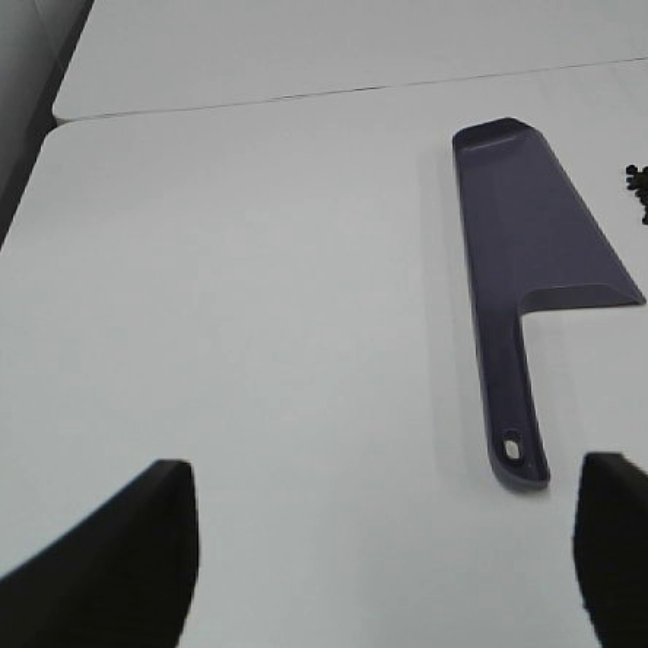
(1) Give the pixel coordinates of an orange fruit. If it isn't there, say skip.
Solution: skip
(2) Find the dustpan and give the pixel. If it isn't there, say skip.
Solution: <531, 248>
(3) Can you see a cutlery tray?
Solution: No
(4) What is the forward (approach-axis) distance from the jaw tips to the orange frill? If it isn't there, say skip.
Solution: skip
